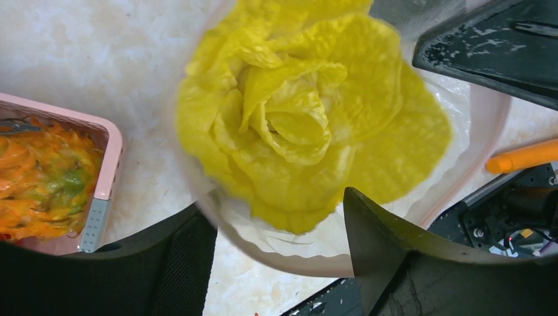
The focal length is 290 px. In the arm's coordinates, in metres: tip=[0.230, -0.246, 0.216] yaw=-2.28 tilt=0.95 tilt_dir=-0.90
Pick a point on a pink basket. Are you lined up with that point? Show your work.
Pink basket: at (18, 108)
Going straight down, the gripper lands at: (283, 195)
Offset right in the picture ≈ -0.186 m
Offset up in the picture ≈ 0.062 m
Picture right, in the arm's axes = (cos(yaw), sin(yaw)) = (cos(-2.28), sin(-2.28)) = (-0.651, -0.759)
Picture up, in the arm's axes = (-sin(yaw), cos(yaw)) = (0.759, -0.651)
Move = offset right × picture right + offset up × picture up = -0.186 × (-0.651, -0.759) + 0.062 × (0.759, -0.651) = (0.168, 0.101) m
Goal = tip + move = (0.230, -0.246) + (0.168, 0.101) = (0.398, -0.145) m
Distance to move = √(0.168² + 0.101²) = 0.196 m
Lined up (within 0.02 m)? 0.196 ≥ 0.02, so no
